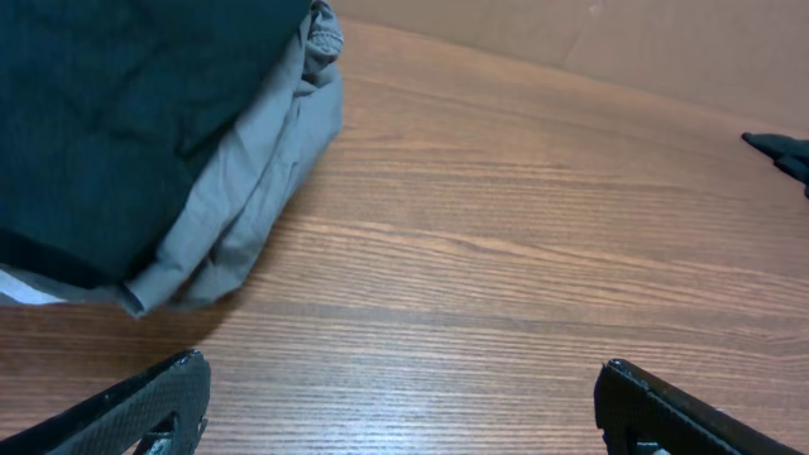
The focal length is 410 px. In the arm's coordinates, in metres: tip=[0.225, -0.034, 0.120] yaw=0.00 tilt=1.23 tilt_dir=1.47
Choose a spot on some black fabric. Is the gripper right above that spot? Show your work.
Black fabric: pixel (82, 157)
Going straight down, the gripper lands: below the image
Gap right in the image ≈ -0.104 m
Gap up in the image ≈ 0.064 m
Image right, in the arm's axes = (cos(yaw), sin(yaw)) = (cos(0.00), sin(0.00)) = (1.000, 0.000)
Image up, in the arm's axes = (-sin(yaw), cos(yaw)) = (0.000, 1.000)
Move = gap right · image right + gap up · image up = -0.104 · (1.000, 0.000) + 0.064 · (0.000, 1.000) = (-0.104, 0.064) m
Goal = tip + move = (0.225, -0.034) + (-0.104, 0.064) = (0.121, 0.030) m
Distance to move = √((-0.104)² + 0.064²) = 0.122 m
Lined up (within 0.02 m)? 0.122 ≥ 0.02, so no
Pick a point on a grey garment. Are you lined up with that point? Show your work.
Grey garment: pixel (273, 145)
Going straight down, the gripper lands: below the image
Gap right in the image ≈ -0.055 m
Gap up in the image ≈ 0.123 m
Image right, in the arm's axes = (cos(yaw), sin(yaw)) = (cos(0.00), sin(0.00)) = (1.000, 0.000)
Image up, in the arm's axes = (-sin(yaw), cos(yaw)) = (0.000, 1.000)
Move = gap right · image right + gap up · image up = -0.055 · (1.000, 0.000) + 0.123 · (0.000, 1.000) = (-0.055, 0.123) m
Goal = tip + move = (0.225, -0.034) + (-0.055, 0.123) = (0.170, 0.089) m
Distance to move = √((-0.055)² + 0.123²) = 0.135 m
Lined up (within 0.02 m)? 0.135 ≥ 0.02, so no
